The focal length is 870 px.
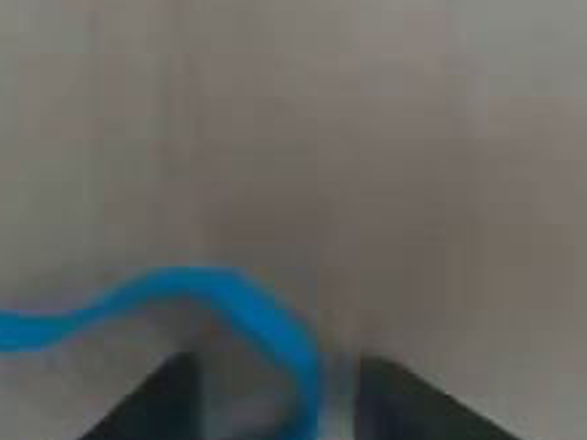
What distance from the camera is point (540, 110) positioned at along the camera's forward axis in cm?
9.8

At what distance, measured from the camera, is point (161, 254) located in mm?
97

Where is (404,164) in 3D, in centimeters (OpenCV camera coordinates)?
(1.2, -0.6, 9.8)

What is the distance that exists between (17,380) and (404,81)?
55 mm

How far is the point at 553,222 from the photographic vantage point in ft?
0.336

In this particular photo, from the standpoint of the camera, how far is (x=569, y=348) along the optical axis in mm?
107

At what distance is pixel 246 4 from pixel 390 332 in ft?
0.135

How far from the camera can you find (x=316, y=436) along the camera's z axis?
104mm

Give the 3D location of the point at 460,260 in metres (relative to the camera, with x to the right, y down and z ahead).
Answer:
(0.019, 0.005, 0.102)

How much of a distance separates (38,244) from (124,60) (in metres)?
0.023

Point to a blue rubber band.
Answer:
[4,417]

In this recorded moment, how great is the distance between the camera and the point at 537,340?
0.106 meters

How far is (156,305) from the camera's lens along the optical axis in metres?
0.098

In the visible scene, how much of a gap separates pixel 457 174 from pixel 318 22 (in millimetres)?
23

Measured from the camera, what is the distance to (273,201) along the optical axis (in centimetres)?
9.7
